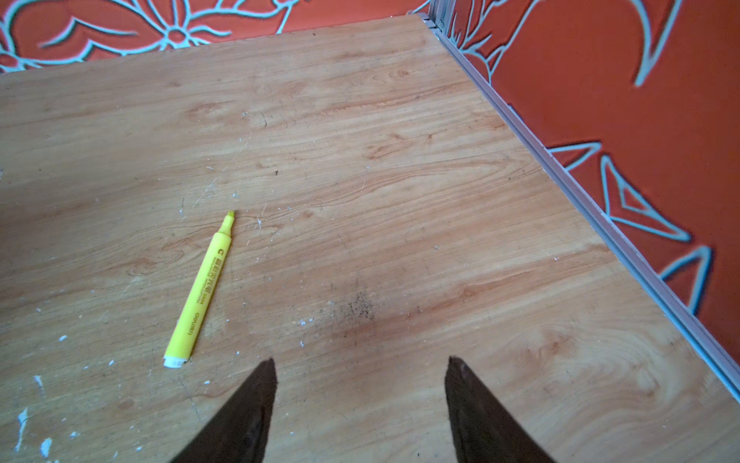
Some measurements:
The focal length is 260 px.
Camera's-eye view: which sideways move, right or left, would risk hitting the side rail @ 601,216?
Right.
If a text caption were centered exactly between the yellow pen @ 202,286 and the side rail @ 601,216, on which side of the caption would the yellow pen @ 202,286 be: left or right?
Left.
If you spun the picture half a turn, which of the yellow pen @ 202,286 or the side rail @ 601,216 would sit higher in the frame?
The yellow pen.
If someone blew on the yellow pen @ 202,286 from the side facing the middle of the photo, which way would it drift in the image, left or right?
Left.
